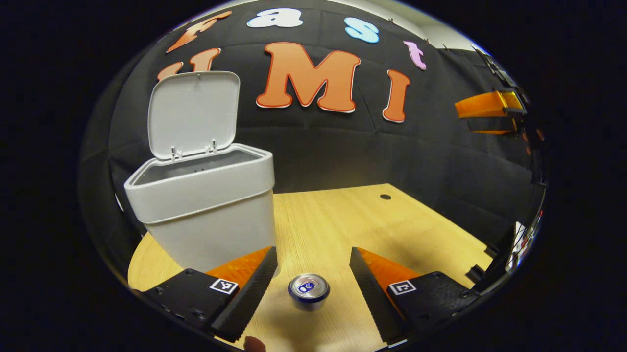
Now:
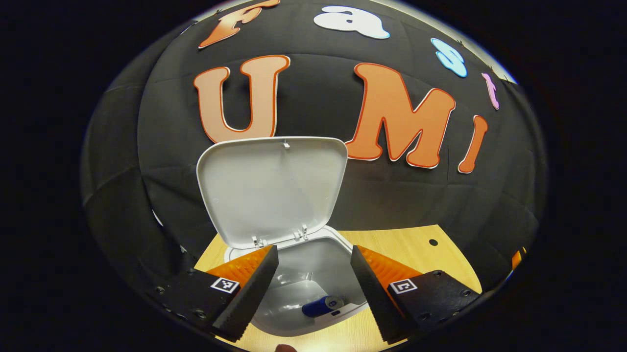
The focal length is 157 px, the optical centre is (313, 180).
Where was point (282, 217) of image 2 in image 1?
[196, 131]
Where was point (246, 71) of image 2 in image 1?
[193, 61]
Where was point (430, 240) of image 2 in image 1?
[381, 195]
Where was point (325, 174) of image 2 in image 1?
[226, 97]
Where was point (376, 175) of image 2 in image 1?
[294, 121]
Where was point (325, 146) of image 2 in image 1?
[224, 77]
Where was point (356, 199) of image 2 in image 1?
[281, 149]
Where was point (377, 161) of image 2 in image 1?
[290, 108]
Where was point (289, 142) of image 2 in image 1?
[201, 74]
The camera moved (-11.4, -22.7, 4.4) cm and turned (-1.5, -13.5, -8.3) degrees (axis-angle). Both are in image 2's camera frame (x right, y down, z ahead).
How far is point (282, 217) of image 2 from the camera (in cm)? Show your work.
In image 1: (196, 131)
Lens distortion: too large to triangulate
Depth by eye ≈ 25.2 cm
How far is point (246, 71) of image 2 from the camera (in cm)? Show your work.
In image 1: (193, 61)
Lens distortion: too large to triangulate
Depth by eye ≈ 27.8 cm
